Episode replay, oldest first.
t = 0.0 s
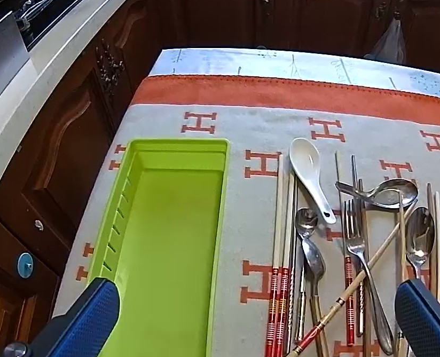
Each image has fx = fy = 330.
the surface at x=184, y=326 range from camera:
0.284 m.
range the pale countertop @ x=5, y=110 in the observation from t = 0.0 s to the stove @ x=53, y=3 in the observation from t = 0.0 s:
0.402 m.
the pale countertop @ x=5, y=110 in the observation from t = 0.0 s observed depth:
0.361 m.
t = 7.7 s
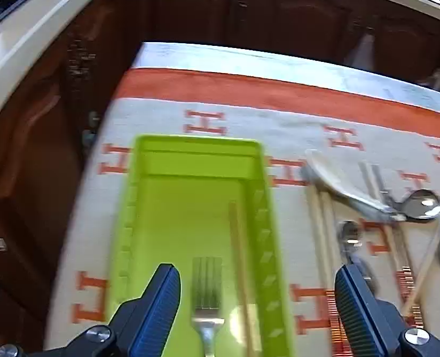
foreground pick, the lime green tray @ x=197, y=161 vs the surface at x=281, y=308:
The surface at x=281, y=308.
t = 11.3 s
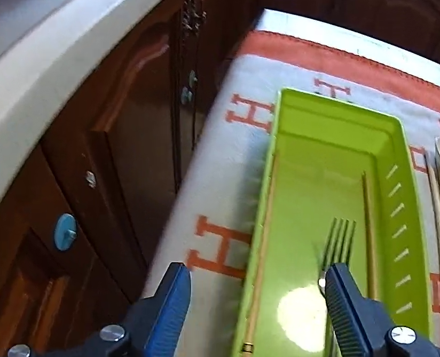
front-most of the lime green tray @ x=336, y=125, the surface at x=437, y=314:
The surface at x=437, y=314.
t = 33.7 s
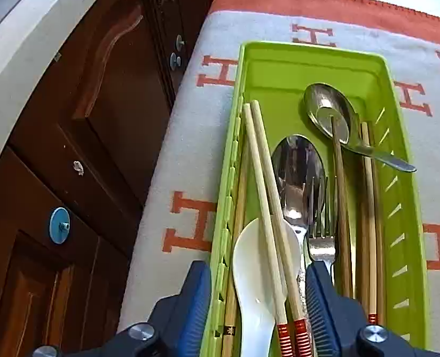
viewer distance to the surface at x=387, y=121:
0.217 m.
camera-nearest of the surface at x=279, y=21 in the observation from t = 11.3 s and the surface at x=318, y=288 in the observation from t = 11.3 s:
The surface at x=318, y=288 in the observation from t = 11.3 s.
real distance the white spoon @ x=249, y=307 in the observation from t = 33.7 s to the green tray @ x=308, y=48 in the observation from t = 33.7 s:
0.197 m.
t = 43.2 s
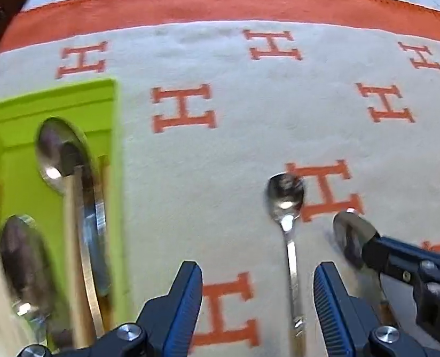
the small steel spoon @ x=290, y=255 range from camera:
0.197 m.
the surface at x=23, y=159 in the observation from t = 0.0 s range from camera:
0.409 m.
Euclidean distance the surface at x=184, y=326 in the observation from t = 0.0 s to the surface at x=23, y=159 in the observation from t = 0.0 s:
0.322 m.
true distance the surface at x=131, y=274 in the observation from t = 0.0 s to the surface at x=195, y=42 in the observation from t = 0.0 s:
0.890 m.
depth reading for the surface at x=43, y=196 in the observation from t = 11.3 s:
0.256 m.
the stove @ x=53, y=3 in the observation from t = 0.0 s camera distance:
0.603 m.
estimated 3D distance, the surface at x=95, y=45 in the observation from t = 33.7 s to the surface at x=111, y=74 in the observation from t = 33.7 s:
0.057 m.
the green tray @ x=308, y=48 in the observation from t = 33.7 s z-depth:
0.241 m.
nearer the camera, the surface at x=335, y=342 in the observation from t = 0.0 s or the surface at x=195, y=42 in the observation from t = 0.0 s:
The surface at x=335, y=342 in the observation from t = 0.0 s.
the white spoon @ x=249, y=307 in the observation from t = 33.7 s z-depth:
0.178 m.
